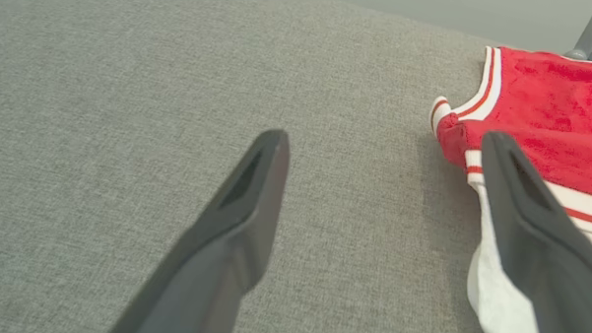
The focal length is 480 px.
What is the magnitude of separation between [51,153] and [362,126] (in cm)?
16.4

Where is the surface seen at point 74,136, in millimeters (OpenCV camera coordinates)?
(-112, -16, 262)

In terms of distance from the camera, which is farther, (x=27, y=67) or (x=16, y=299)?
(x=27, y=67)

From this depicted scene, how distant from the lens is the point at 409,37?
37.7 centimetres

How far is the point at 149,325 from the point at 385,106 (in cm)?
25.3

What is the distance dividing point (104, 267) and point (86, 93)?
0.115 meters

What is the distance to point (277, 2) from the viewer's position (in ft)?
1.281

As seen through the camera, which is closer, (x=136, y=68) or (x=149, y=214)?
(x=149, y=214)

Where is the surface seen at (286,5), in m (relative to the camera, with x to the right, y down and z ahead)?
(-0.008, -0.132, 0.387)

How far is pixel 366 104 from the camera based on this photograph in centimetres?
30.4

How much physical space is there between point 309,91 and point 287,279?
0.132 m

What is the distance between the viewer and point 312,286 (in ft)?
0.709

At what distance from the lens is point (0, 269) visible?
21.2cm

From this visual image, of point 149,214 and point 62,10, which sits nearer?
point 149,214

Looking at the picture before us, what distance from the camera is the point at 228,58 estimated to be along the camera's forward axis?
321mm

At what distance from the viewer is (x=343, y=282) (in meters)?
0.218

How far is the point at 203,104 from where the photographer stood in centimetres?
28.7

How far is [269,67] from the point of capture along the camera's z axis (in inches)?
12.57

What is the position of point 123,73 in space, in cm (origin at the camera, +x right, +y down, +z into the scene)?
(-10.2, -5.7, 30.0)

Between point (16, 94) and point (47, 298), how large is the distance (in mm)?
131
